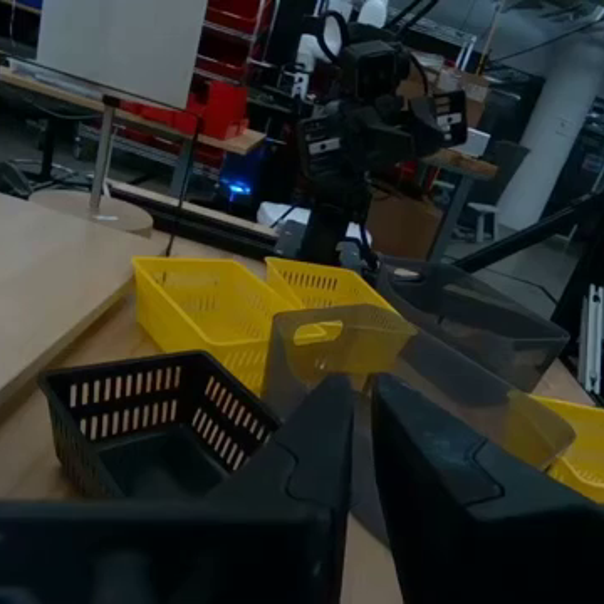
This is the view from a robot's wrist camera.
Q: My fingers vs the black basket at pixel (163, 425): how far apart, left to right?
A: left by 0.120 m
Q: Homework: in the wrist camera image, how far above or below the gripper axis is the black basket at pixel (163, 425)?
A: down by 0.155 m
